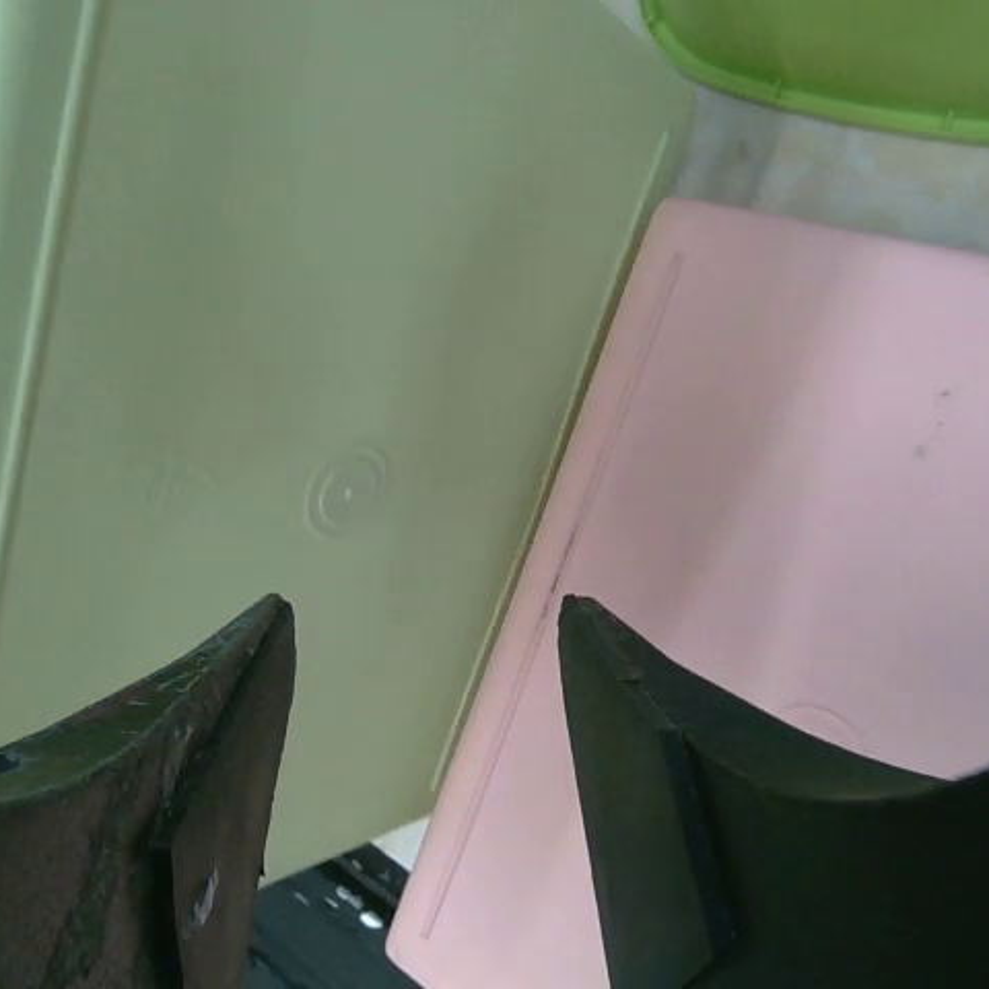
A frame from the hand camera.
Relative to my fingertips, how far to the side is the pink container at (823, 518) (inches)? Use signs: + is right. +4.0
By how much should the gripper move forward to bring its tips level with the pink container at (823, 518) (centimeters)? 5.0
